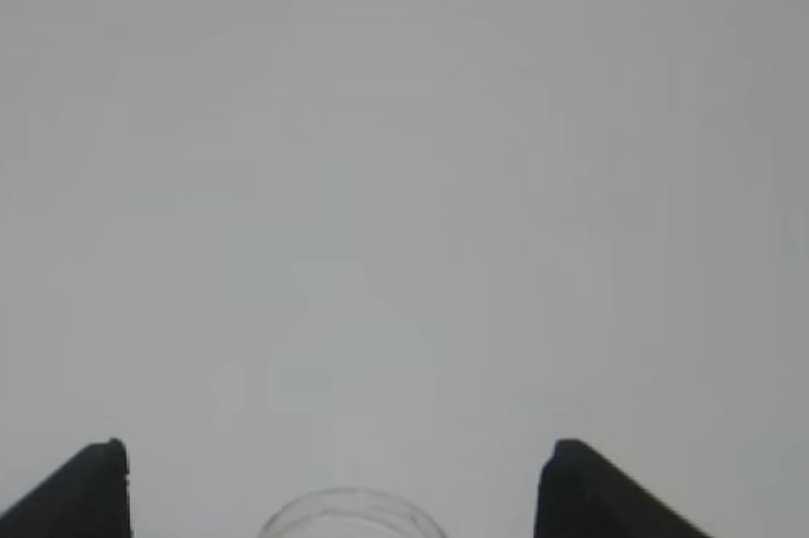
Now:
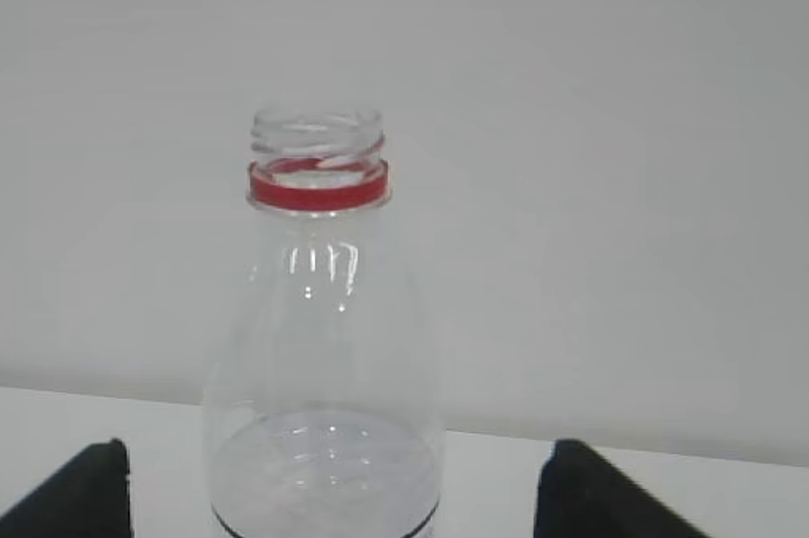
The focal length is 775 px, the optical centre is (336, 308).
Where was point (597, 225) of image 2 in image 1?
[686, 431]
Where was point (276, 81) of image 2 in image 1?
[310, 238]
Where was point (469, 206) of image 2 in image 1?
[530, 394]
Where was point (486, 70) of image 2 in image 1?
[562, 248]
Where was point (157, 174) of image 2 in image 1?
[168, 326]
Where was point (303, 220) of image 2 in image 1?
out of view
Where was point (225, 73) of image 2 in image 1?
[252, 225]
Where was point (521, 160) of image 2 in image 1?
[597, 350]
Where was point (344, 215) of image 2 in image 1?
out of view
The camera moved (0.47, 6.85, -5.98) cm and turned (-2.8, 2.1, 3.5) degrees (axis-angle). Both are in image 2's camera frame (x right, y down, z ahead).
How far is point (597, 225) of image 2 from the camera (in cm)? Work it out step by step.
In image 1: (686, 431)
Lens distortion: small
With the camera's turn undone = (686, 431) rotated by (2.8, -2.1, -3.5) degrees = (656, 371)
Parallax in y = 371 - 225 = 146 px
Pixels from centre = 371 - 308 = 63 px
Depth = (focal length * move down - pixels from centre * move ahead) / parallax = (775 * 6.85 - 63 * (-5.98)) / 146 = (5308.75 - (-376.74)) / 146 = 5685.49 / 146 = 38.9 cm
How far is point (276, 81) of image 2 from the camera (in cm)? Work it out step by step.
In image 1: (310, 238)
Lens distortion: small
With the camera's turn undone = (310, 238) rotated by (2.8, -2.1, -3.5) degrees = (276, 202)
Parallax in y = 202 - 81 = 121 px
Pixels from centre = 202 - 308 = -106 px
Depth = (focal length * move down - pixels from centre * move ahead) / parallax = (775 * 6.85 - (-106) * (-5.98)) / 121 = (5308.75 - 633.88) / 121 = 4674.87 / 121 = 38.6 cm
